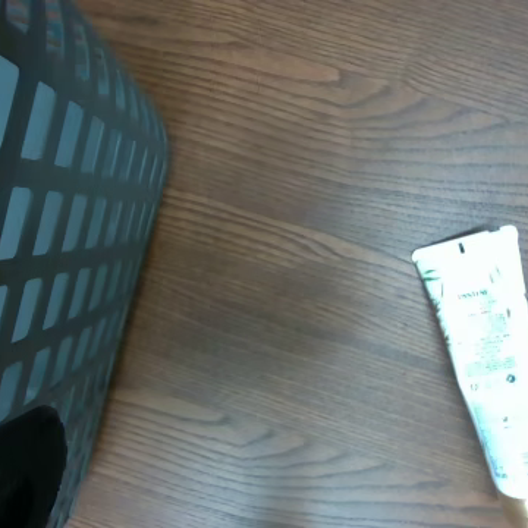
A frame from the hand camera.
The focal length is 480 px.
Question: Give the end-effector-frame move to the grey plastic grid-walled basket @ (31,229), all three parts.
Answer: Left: 10.2 cm, up: 0.6 cm, forward: 9.4 cm.

